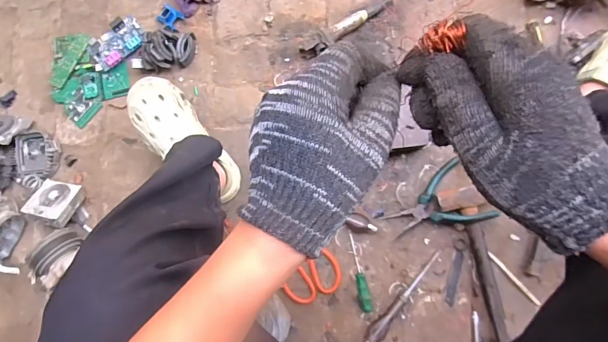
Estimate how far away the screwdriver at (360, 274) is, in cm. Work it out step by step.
Edge pixels: (349, 230), (366, 313)
True span across the view ≈ 15.7 cm
Span in pixels = √((366 - 349)² + (313 - 230)²) = 85 px
Focal length ≈ 390 px
Distance = focal length · true span / span in pixels = 390 · 15.7 / 85 = 72.0 cm
